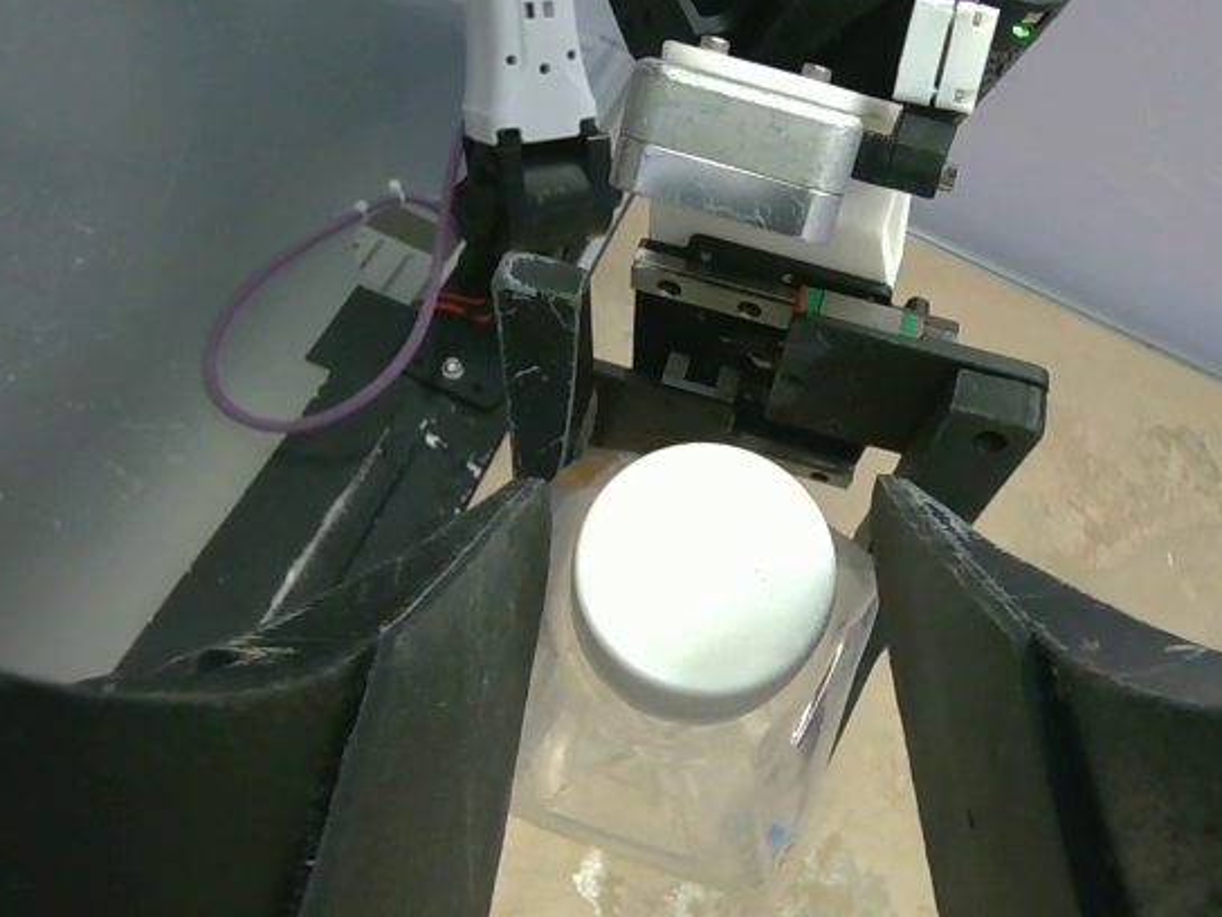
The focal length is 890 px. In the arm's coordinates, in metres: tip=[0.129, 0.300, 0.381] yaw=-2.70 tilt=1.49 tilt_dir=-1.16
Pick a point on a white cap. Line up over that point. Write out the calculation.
White cap: pixel (704, 578)
Spot straight below the gripper: (710, 497)
Error right in the image ≈ -0.005 m
Error up in the image ≈ -0.020 m
Image right, in the arm's axes = (cos(yaw), sin(yaw)) = (cos(-2.70), sin(-2.70)) = (-0.904, -0.427)
Image up, in the arm's axes = (-sin(yaw), cos(yaw)) = (0.427, -0.904)
Move = error right × image right + error up × image up = -0.005 × (-0.904, -0.427) + (-0.020) × (0.427, -0.904) = (-0.004, 0.020) m
Goal = tip + move = (0.129, 0.300) + (-0.004, 0.020) = (0.125, 0.320) m
Length of the move = √((-0.004)² + 0.020²) = 0.02040 m
Lined up before the move (within 0.02 m)? 0.02040 ≥ 0.02, so no
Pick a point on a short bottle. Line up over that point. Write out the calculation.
Short bottle: pixel (708, 623)
Spot straight below the gripper: (710, 497)
Error right in the image ≈ -0.003 m
Error up in the image ≈ -0.026 m
Image right, in the arm's axes = (cos(yaw), sin(yaw)) = (cos(-2.70), sin(-2.70)) = (-0.904, -0.427)
Image up, in the arm's axes = (-sin(yaw), cos(yaw)) = (0.427, -0.904)
Move = error right × image right + error up × image up = -0.003 × (-0.904, -0.427) + (-0.026) × (0.427, -0.904) = (-0.008, 0.025) m
Goal = tip + move = (0.129, 0.300) + (-0.008, 0.025) = (0.121, 0.325) m
Length of the move = √((-0.008)² + 0.025²) = 0.026 m
Lined up before the move (within 0.02 m)? 0.026 ≥ 0.02, so no
